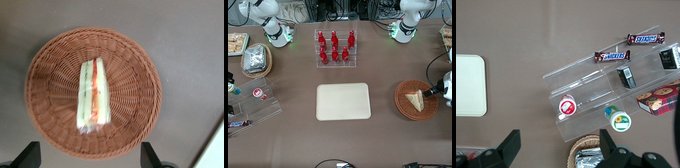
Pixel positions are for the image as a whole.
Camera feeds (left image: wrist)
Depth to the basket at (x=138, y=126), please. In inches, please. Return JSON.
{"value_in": 15.2}
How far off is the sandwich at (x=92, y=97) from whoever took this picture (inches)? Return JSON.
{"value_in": 12.4}
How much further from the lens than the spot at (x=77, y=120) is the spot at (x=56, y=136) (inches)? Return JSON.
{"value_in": 3.7}
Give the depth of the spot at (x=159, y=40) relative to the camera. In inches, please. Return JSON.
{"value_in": 15.5}
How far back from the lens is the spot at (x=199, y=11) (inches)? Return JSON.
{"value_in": 15.0}
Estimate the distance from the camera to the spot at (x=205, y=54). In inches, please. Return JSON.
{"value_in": 15.7}
